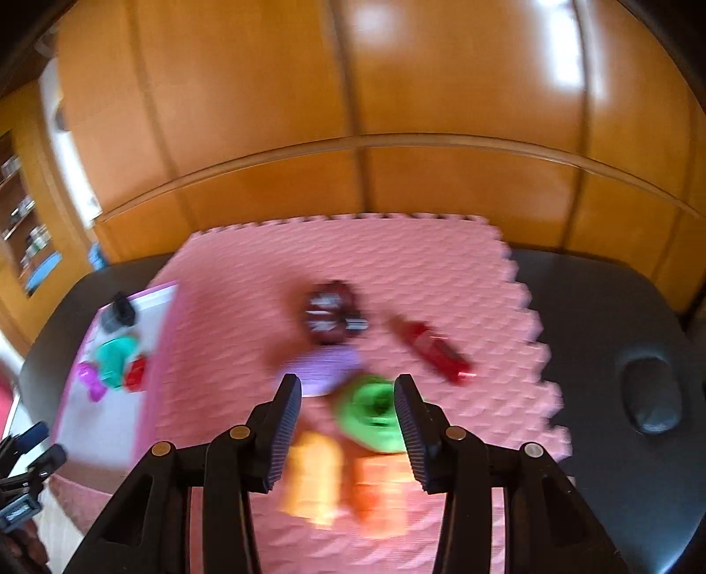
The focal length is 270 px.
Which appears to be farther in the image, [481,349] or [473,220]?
[473,220]

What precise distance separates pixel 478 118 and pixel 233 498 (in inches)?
17.92

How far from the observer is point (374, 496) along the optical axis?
5.65 inches

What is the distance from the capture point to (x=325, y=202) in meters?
0.442

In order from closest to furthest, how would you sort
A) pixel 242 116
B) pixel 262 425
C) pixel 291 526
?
pixel 262 425
pixel 291 526
pixel 242 116

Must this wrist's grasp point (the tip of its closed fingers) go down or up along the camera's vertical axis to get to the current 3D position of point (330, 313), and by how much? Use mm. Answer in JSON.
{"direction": "up", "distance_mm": 32}

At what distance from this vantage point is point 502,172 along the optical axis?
1.111 feet

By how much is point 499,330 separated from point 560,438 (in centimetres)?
12.7

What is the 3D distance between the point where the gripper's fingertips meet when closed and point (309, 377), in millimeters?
89

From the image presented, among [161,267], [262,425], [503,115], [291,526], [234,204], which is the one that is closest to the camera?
[262,425]

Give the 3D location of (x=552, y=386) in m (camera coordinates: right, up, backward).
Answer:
(0.190, -0.073, -0.192)

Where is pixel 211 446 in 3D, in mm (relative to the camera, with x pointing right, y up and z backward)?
(-41, -41, -66)

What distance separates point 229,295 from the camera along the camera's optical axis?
33.9 centimetres

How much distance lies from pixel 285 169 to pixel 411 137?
8.29 inches

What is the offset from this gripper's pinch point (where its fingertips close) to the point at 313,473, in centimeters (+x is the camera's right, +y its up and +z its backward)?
(-2.4, -7.4, -2.6)

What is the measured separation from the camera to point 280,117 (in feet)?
1.105

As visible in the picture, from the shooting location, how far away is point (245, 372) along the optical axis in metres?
0.251

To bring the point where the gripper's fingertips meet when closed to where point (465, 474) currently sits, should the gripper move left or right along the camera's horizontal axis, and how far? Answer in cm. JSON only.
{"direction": "right", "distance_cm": 3.0}

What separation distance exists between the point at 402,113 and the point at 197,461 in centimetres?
42.7

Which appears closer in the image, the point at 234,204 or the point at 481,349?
the point at 481,349

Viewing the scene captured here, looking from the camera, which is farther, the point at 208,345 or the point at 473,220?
the point at 473,220

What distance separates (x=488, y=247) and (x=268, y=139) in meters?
0.378

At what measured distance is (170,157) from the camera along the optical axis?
1.289ft

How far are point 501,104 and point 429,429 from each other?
1.403 feet

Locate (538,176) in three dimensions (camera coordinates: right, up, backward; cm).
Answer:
(31.0, 21.2, -32.2)

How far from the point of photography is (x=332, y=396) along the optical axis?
0.738ft

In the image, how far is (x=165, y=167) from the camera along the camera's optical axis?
409 mm
